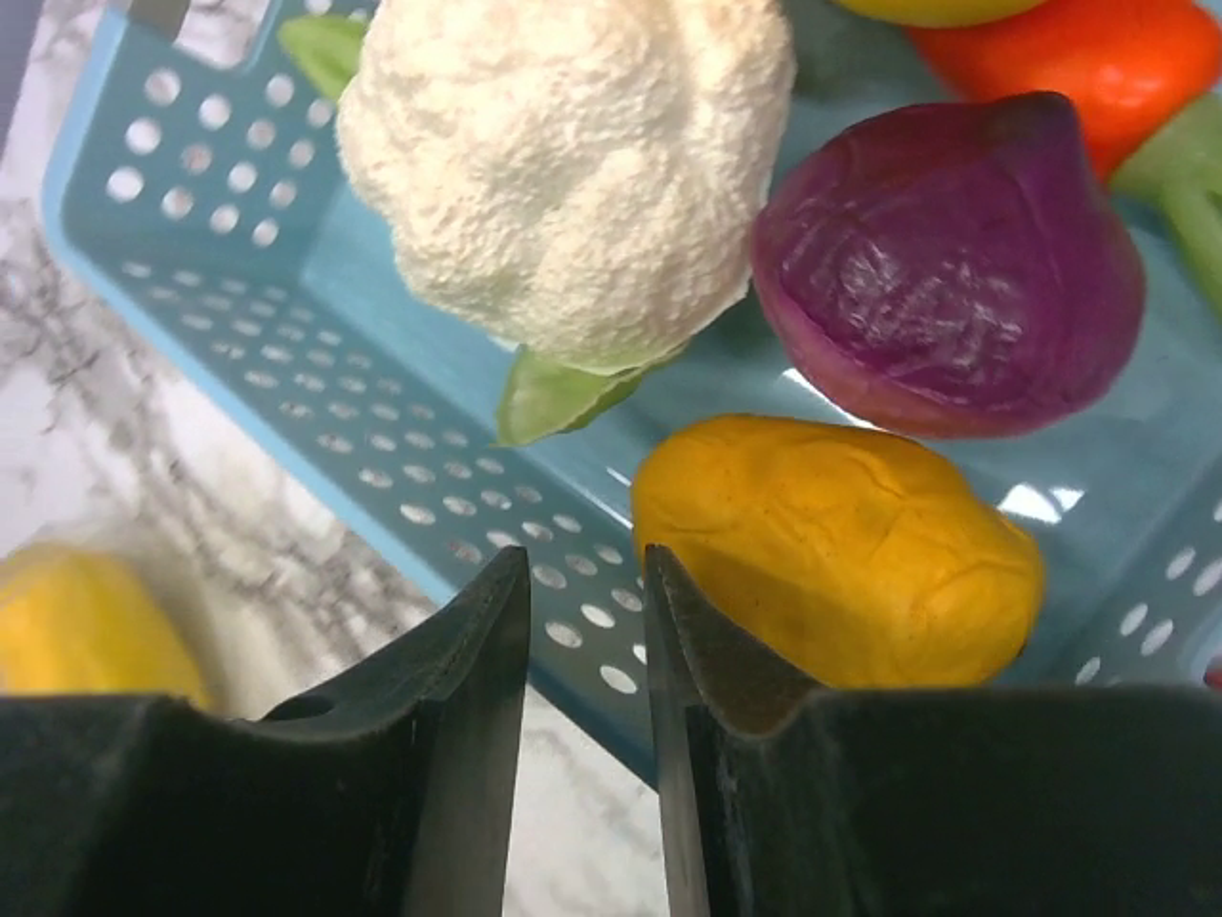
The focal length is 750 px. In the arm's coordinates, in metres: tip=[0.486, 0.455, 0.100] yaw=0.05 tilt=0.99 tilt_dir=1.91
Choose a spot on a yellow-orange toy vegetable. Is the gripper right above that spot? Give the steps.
Yellow-orange toy vegetable: pixel (842, 554)
Spot straight below the gripper: (699, 543)
Gap right in the image ~ 0.048 m
Gap up in the image ~ 0.002 m
Image right, in the arm's axes = (cos(yaw), sin(yaw)) = (cos(0.05), sin(0.05)) = (0.999, 0.050)
Image up, in the arm's axes = (-sin(yaw), cos(yaw)) = (-0.050, 0.999)
Move = gap right * image right + gap up * image up = 0.048 * (0.999, 0.050) + 0.002 * (-0.050, 0.999) = (0.048, 0.004) m
Target = tip + move = (0.486, 0.455) + (0.048, 0.004) = (0.534, 0.459) m
Distance to move = sqrt(0.048**2 + 0.004**2) = 0.048 m
Lined up (within 0.02 m)? 0.048 >= 0.02, so no
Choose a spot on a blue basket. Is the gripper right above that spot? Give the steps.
Blue basket: pixel (249, 335)
Spot straight below the gripper: (699, 543)
Gap right in the image ~ -0.116 m
Gap up in the image ~ 0.062 m
Image right, in the arm's axes = (cos(yaw), sin(yaw)) = (cos(0.05), sin(0.05)) = (0.999, 0.050)
Image up, in the arm's axes = (-sin(yaw), cos(yaw)) = (-0.050, 0.999)
Move = gap right * image right + gap up * image up = -0.116 * (0.999, 0.050) + 0.062 * (-0.050, 0.999) = (-0.119, 0.056) m
Target = tip + move = (0.486, 0.455) + (-0.119, 0.056) = (0.367, 0.511) m
Distance to move = sqrt((-0.119)**2 + 0.056**2) = 0.132 m
Lined up (within 0.02 m)? 0.132 >= 0.02, so no
